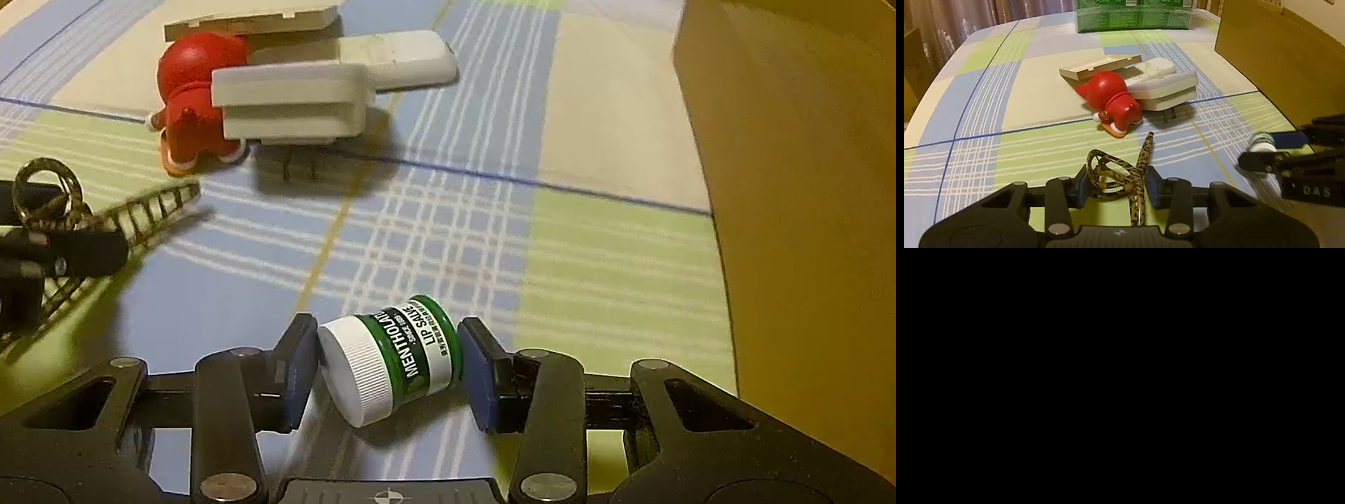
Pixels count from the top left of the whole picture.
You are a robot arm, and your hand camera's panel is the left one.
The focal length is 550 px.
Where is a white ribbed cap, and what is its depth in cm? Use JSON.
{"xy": [358, 376], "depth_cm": 12.1}
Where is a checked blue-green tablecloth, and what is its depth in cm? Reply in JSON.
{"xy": [470, 73], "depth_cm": 29.1}
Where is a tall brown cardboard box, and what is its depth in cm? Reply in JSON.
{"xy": [813, 145], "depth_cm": 12.4}
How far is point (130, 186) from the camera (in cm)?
23.9
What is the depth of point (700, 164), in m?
0.236
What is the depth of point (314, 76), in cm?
20.1
